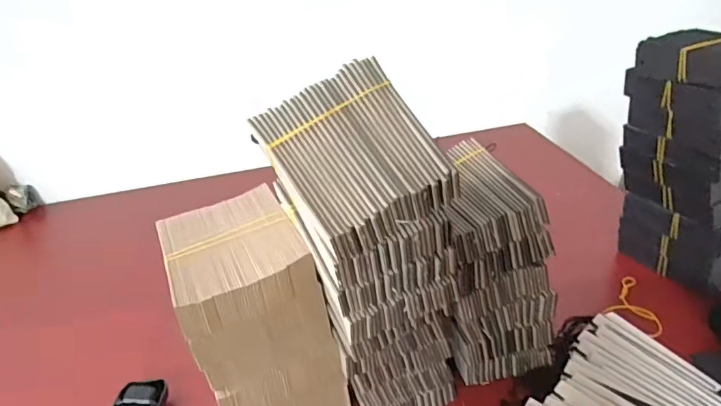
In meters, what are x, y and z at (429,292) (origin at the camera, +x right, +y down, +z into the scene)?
(0.053, 0.068, 0.376)

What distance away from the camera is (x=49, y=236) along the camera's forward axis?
1.04 m

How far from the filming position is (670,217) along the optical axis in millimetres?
589

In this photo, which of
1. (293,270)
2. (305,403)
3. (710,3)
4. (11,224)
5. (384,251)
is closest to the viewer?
(384,251)

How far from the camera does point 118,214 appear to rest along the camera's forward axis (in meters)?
1.17

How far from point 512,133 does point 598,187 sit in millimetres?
312

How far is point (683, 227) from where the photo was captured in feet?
1.89

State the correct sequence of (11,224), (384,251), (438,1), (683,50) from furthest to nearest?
(438,1), (11,224), (683,50), (384,251)

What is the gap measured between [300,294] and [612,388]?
324 millimetres

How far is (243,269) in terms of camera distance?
1.196 feet

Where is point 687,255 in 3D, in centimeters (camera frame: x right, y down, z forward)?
(38.9, 6.3, 58.3)

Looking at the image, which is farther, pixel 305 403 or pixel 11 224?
pixel 11 224

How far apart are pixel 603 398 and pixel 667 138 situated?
296mm

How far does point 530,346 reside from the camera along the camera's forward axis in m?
0.50

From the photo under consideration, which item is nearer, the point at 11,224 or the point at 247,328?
the point at 247,328

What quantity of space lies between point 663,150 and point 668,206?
0.07 meters

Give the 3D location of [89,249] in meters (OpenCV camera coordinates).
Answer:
(-0.593, 0.101, 1.076)

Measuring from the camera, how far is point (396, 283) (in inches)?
14.00

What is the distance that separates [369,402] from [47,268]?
32.43 inches

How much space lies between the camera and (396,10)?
1.39 metres

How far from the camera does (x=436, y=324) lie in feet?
1.41

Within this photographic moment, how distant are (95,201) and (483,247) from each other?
3.376 feet

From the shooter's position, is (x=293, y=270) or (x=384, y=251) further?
(x=293, y=270)
